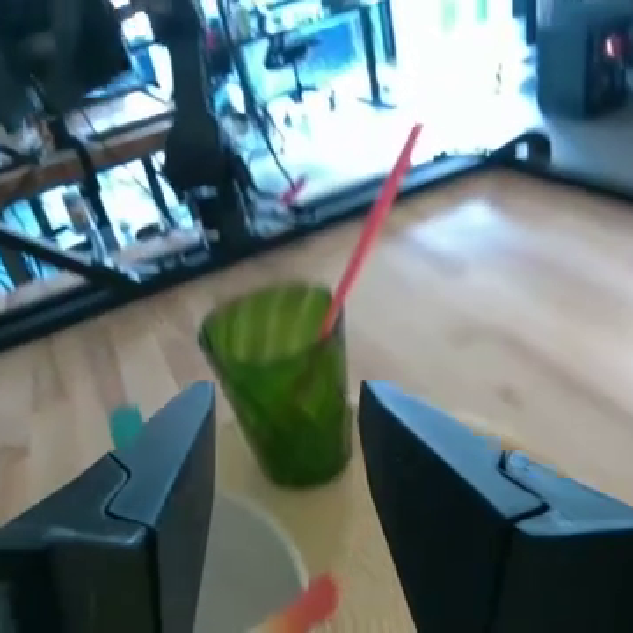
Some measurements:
Question: the depth at the cup at column 276, row 366? I need it in metres.
Answer: 0.309 metres.

Question: Edge to edge, how wide is the cup at column 276, row 366? I need it in metres.
Answer: 0.071 metres.

Question: Report the depth value at the red straw at column 391, row 187. I need it in metres.
Answer: 0.232 metres.

Question: Estimate the physical length of the cup at column 276, row 366 from the picture. I need it in metres.
Answer: 0.128 metres.

Question: Find the distance between the thin orange utensil at column 312, row 607 and the camera. I need it in metres.
Answer: 0.243 metres.

